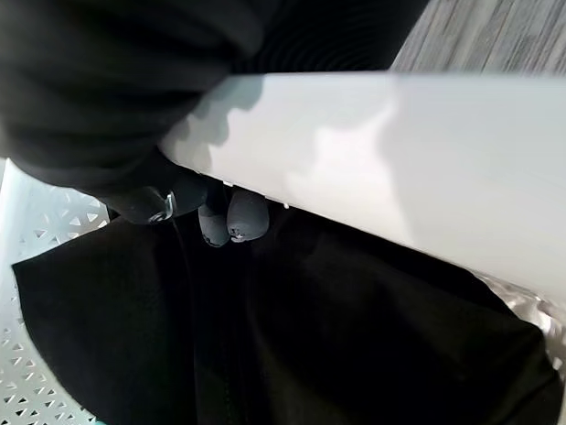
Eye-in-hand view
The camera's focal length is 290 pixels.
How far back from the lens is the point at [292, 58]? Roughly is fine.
Close to 0.07 metres.
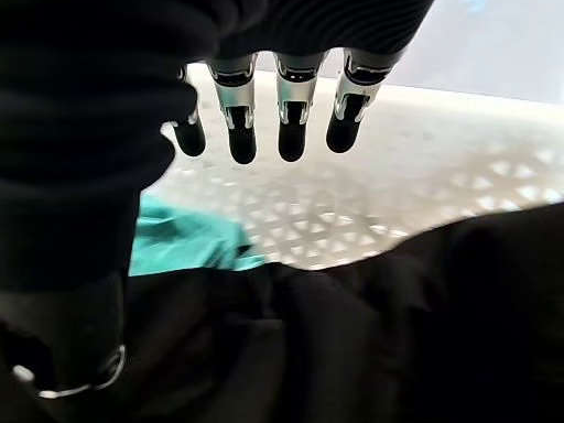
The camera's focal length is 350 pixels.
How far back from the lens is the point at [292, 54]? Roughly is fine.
Close to 0.10 metres.
